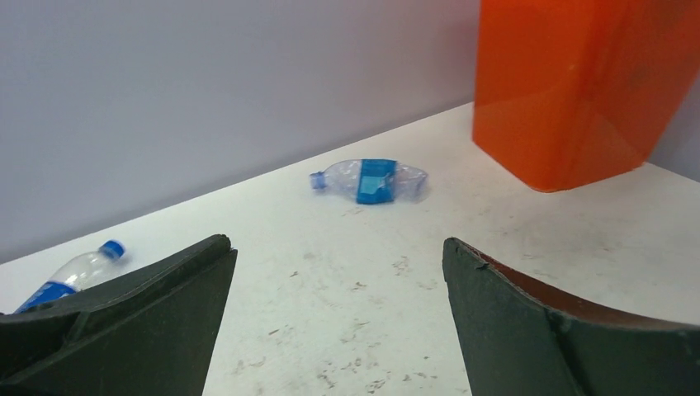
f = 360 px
### Of the two sideways gaps around the bottle at pixel [91, 268], is the gap to the left border the larger one?
no

### Which direction, left or right, would you tug the bottle at pixel [91, 268] to get it nearer the middle of the image?
right

